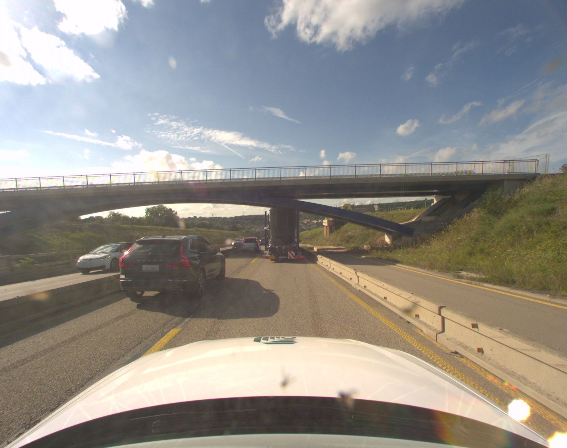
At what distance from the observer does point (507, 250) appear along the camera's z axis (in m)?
11.5

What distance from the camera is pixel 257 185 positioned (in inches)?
1030

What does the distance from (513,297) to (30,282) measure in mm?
17146

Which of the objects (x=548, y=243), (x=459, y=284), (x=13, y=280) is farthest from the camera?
(x=13, y=280)

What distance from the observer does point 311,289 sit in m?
7.58

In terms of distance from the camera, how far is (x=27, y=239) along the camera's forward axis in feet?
151

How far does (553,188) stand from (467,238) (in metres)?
4.35

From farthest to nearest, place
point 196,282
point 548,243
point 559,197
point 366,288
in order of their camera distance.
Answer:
1. point 559,197
2. point 548,243
3. point 366,288
4. point 196,282

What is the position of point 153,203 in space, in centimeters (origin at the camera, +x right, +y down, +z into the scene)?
(-1707, -267, 3365)

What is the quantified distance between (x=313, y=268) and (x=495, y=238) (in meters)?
8.87

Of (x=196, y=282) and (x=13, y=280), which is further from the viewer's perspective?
(x=13, y=280)

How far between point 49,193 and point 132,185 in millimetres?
8704

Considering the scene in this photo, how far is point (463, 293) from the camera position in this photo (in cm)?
690

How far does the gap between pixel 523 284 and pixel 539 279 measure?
45 cm

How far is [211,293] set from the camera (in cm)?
719

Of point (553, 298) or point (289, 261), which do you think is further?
point (289, 261)

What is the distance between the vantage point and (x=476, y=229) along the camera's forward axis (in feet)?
48.2

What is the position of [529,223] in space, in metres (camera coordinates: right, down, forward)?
(10.82, 0.02, 12.12)

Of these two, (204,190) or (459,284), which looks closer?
(459,284)

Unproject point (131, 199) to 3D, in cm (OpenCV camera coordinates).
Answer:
(-1698, -274, 2854)

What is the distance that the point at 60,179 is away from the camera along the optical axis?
26022mm

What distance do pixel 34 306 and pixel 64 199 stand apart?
102ft

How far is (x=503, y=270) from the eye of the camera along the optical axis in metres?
8.16
